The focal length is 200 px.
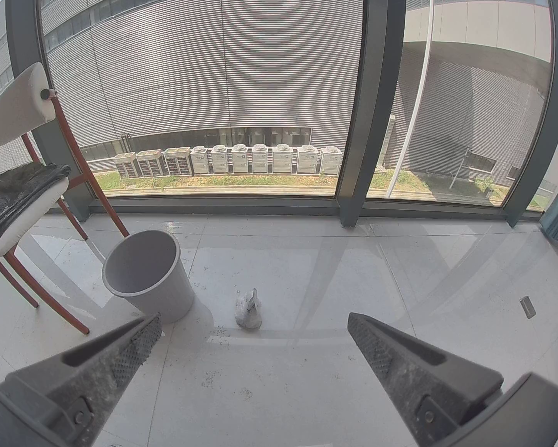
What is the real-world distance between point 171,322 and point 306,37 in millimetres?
1075

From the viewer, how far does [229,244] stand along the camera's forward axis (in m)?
0.812

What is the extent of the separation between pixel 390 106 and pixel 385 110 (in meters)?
0.022

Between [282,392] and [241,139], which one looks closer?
[282,392]

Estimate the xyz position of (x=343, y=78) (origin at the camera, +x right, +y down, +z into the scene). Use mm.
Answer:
(263, -551, 654)

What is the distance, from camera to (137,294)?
39.1 cm

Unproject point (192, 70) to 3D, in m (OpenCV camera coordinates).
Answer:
(-0.314, -0.585, 0.596)

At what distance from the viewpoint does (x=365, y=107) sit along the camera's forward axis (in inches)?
25.28

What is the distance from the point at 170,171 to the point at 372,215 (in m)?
1.044

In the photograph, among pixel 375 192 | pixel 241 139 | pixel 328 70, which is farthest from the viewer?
pixel 375 192

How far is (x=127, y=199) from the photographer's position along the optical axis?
93.4 cm

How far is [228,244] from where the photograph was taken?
81.5 cm

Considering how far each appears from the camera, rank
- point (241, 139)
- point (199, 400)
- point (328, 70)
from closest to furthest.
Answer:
1. point (199, 400)
2. point (328, 70)
3. point (241, 139)

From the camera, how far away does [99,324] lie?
0.481 m

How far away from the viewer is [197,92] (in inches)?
25.85

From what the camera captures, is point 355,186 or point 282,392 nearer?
point 282,392

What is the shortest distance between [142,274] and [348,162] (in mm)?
915

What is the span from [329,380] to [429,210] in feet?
3.297

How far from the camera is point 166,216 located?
923 millimetres

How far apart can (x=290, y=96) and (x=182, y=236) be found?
0.744 m

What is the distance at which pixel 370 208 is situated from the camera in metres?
0.967

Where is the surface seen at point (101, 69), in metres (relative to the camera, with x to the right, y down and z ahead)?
(-0.733, -0.662, 0.509)

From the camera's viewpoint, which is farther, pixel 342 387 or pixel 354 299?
pixel 354 299
